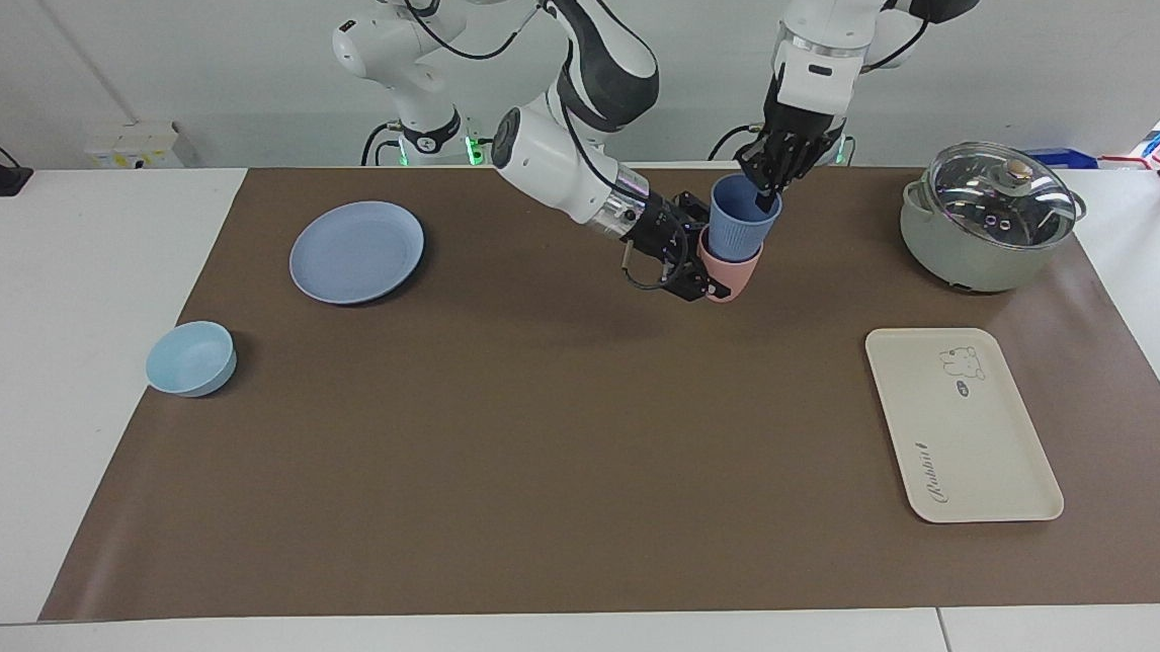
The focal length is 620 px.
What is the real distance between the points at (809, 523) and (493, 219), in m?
0.744
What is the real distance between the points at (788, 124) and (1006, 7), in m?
1.477
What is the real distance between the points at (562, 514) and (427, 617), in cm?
20.4
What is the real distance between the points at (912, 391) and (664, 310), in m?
0.408
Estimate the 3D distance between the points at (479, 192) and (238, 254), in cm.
43.4
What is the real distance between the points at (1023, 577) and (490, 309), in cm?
85.8
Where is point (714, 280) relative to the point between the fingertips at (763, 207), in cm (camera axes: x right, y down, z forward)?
-5.7, 9.0, 3.2
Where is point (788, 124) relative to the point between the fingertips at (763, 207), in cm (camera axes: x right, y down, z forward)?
-0.1, -7.0, -12.1
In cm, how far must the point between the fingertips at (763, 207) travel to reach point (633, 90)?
21.8
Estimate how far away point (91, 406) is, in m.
0.929
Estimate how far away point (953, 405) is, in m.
0.949
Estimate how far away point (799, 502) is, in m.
0.867
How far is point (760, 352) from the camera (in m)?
1.005
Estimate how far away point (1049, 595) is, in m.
0.804
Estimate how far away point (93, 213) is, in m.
1.146
